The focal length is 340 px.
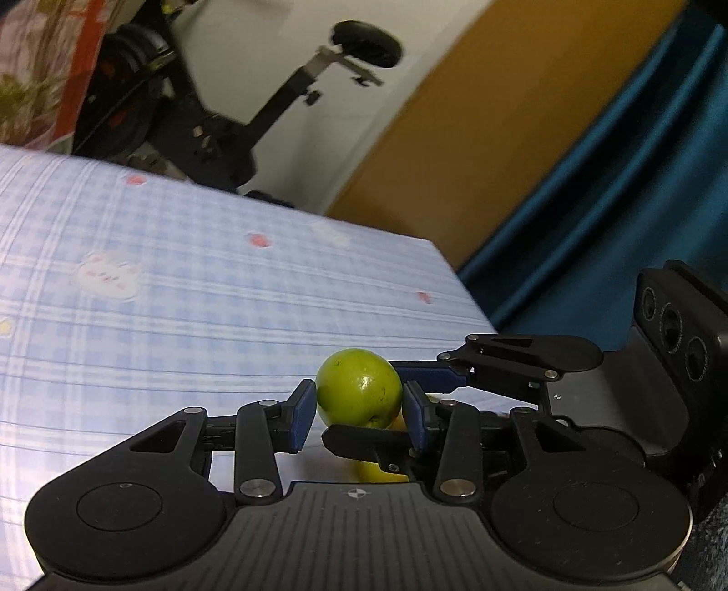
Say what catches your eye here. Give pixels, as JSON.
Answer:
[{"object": "green fruit", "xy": [360, 387]}]

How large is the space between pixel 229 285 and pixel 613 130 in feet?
2.397

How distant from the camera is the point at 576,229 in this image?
0.539 metres

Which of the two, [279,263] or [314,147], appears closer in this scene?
[279,263]

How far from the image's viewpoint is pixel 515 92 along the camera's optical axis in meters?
0.475

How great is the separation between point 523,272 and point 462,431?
0.644 meters

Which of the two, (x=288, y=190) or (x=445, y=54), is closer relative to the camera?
(x=445, y=54)

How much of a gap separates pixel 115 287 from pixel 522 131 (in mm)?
655

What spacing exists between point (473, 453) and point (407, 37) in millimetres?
1274

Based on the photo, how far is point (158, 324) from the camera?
0.639 ft

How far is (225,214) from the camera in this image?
32.2cm

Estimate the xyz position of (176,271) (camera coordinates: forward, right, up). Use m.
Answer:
(0.234, -0.145, 0.027)

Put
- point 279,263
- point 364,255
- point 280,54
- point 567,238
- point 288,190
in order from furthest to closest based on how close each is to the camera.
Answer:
1. point 288,190
2. point 280,54
3. point 567,238
4. point 364,255
5. point 279,263

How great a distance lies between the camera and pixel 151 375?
168mm

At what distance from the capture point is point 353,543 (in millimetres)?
46

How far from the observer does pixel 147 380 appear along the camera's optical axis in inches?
6.51

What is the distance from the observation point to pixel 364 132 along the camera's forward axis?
109.4cm

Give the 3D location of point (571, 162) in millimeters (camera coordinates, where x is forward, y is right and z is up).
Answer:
(531, 410, 284)
